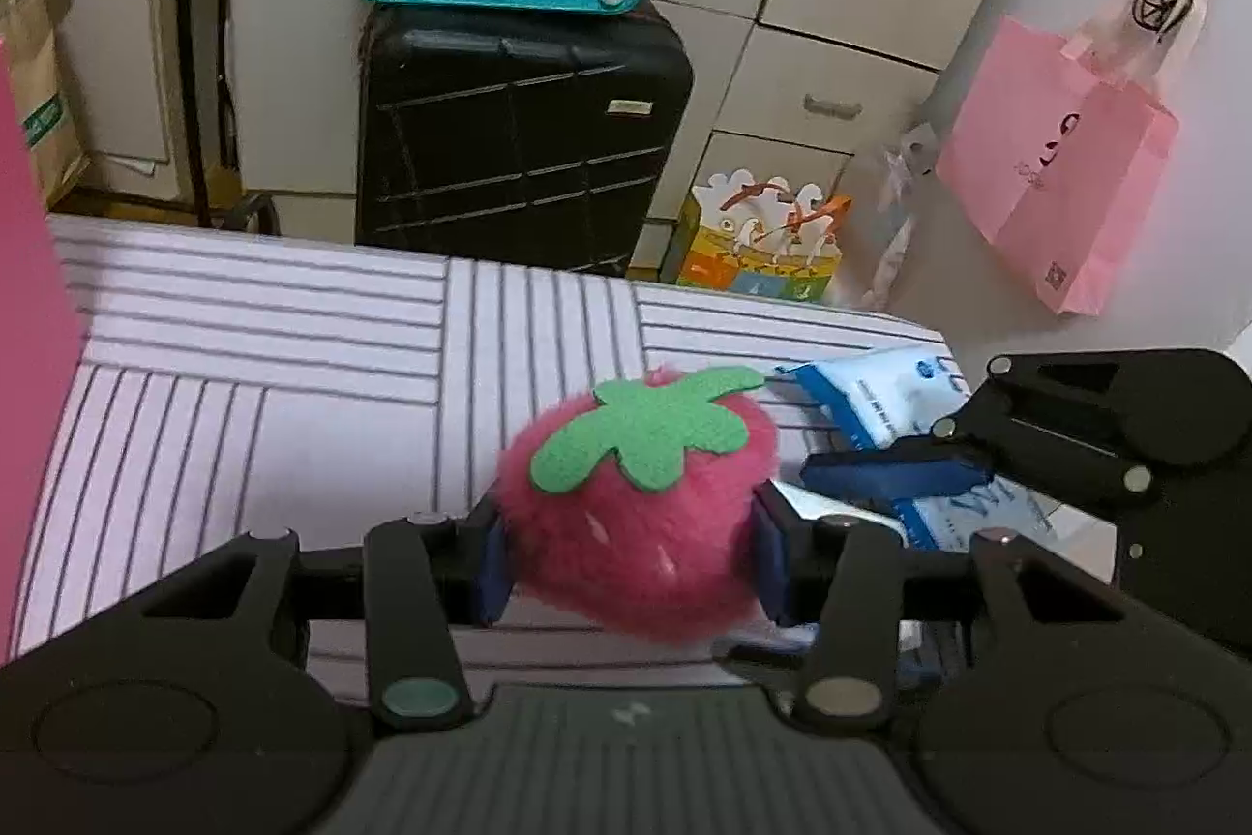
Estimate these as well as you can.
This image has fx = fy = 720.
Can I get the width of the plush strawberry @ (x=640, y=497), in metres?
0.045 m.

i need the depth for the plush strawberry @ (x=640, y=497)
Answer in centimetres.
11.9 cm.

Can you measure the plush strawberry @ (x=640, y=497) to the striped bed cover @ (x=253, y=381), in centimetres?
13.9 cm.

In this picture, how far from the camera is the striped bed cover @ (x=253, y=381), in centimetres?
19.7 cm.

